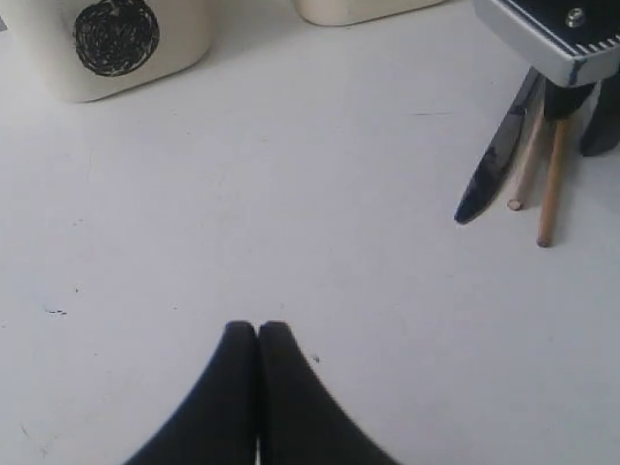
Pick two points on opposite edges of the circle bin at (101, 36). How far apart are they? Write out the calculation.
Actual size ≈ 15.9 cm
Edges: (10, 31), (210, 31)
Size in pixels = 210 - 10 = 200 px
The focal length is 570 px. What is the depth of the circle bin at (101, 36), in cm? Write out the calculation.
Distance = focal length * actual size / size in pixels = 570 * 15.9 / 200 = 45.3 cm
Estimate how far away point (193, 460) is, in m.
0.069
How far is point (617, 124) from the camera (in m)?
0.321
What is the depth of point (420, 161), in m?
0.356
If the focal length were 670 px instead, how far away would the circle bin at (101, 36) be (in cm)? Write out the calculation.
Distance = focal length * actual size / size in pixels = 670 * 15.9 / 200 = 53.3 cm
